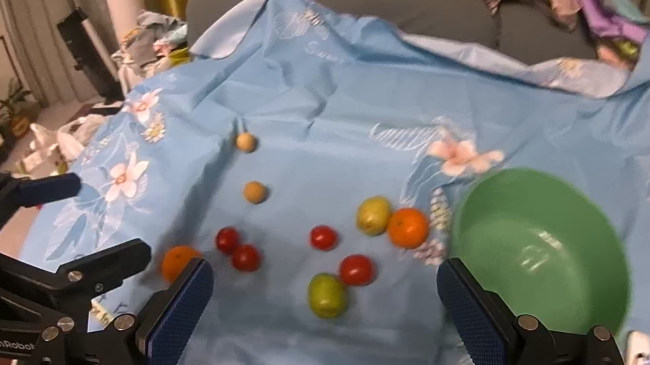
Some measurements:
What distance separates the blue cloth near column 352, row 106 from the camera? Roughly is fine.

The distance between the camera and the blue cloth near column 352, row 106 comes out to 46 cm.

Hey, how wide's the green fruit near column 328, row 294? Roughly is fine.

To fit around the green fruit near column 328, row 294, the fingers should spread 3 cm.

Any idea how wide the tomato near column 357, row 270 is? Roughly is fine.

The real width of the tomato near column 357, row 270 is roughly 3 cm.

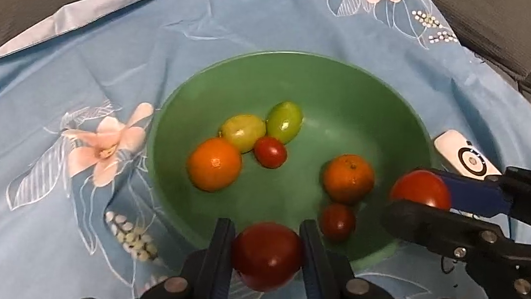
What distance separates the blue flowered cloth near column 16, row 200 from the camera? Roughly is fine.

The distance between the camera and the blue flowered cloth near column 16, row 200 comes out to 21 cm.

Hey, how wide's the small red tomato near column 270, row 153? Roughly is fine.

To fit around the small red tomato near column 270, row 153, the fingers should spread 3 cm.

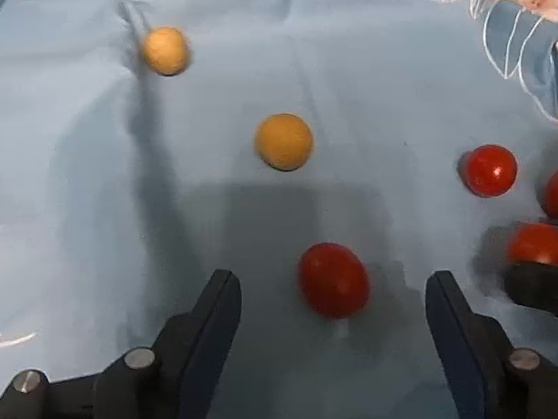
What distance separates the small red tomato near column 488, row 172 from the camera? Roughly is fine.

The distance between the camera and the small red tomato near column 488, row 172 comes out to 19 cm.

